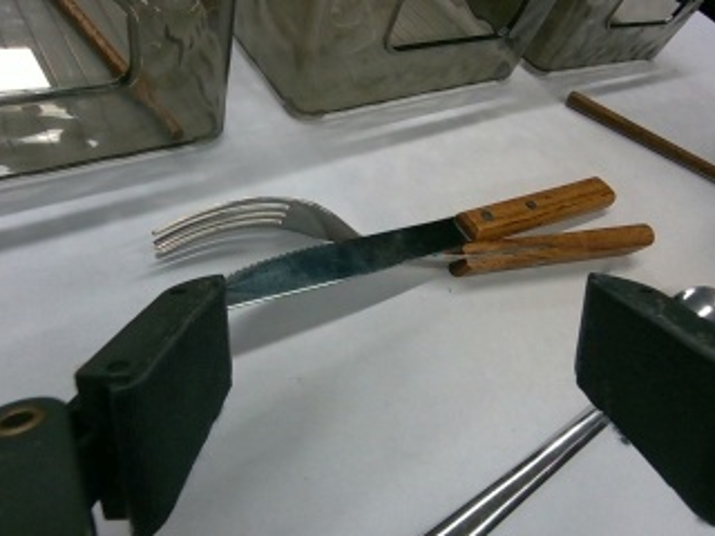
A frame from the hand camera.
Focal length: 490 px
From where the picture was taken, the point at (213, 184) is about 17.8 cm away.
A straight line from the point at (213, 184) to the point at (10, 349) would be 8.2 cm long.
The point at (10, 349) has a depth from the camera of 12.8 cm.
